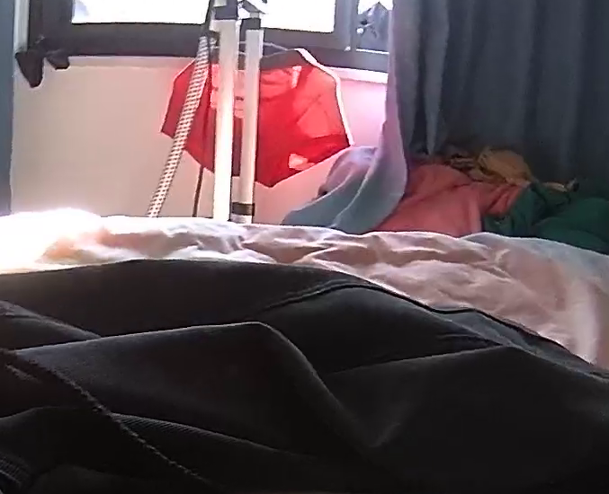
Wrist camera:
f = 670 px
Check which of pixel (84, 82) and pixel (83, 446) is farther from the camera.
For pixel (84, 82) versus pixel (83, 446), the deeper object is pixel (84, 82).
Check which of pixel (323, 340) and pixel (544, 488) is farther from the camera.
For pixel (323, 340) versus pixel (544, 488), the deeper object is pixel (323, 340).
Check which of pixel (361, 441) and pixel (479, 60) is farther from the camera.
For pixel (361, 441) versus pixel (479, 60), the deeper object is pixel (479, 60).
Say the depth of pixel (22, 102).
Along the camera's viewing axis, pixel (22, 102) is 166.4 cm out.
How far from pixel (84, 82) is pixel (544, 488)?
The estimated distance from pixel (84, 82) to pixel (544, 488) is 166.1 cm.
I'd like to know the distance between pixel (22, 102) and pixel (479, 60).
The segment joining pixel (22, 102) and pixel (479, 60) has a length of 121.3 cm.
